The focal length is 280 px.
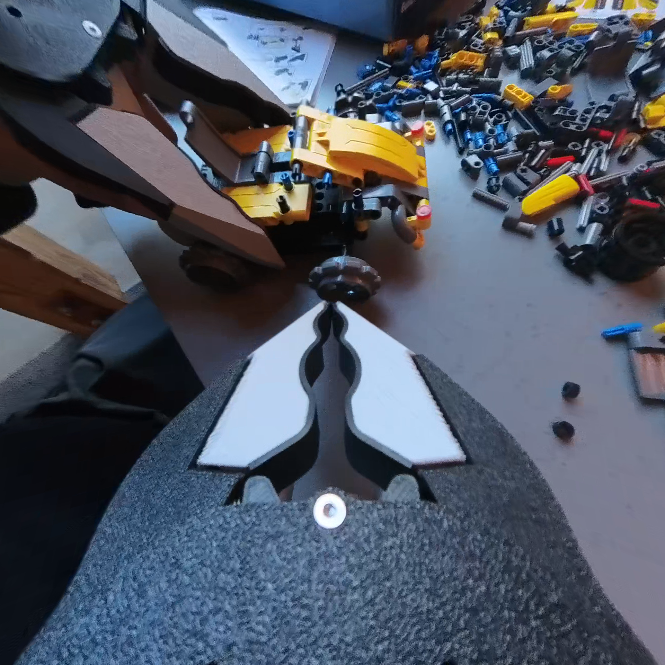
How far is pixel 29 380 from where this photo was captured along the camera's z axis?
39.04 inches

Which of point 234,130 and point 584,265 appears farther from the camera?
point 234,130

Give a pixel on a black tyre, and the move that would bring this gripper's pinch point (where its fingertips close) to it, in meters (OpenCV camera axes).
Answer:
(637, 248), offset (0.159, -0.030, -0.007)

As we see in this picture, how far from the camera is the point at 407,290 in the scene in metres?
0.172

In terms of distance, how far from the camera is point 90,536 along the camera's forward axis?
0.462 ft

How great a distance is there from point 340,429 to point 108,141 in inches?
6.50

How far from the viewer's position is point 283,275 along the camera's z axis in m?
0.188

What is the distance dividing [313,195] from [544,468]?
0.599ft

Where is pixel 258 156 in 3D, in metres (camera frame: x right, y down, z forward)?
(-0.042, -0.100, 0.159)

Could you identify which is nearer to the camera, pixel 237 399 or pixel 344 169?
pixel 237 399

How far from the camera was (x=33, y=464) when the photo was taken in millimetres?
158

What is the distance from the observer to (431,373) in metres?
0.090

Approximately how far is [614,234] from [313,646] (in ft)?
0.684

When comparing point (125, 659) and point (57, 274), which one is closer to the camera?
point (125, 659)

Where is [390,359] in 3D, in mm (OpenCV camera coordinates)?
(20, 9, 96)

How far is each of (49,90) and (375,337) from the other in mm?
154

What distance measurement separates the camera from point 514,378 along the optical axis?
146 mm

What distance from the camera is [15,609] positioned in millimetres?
106
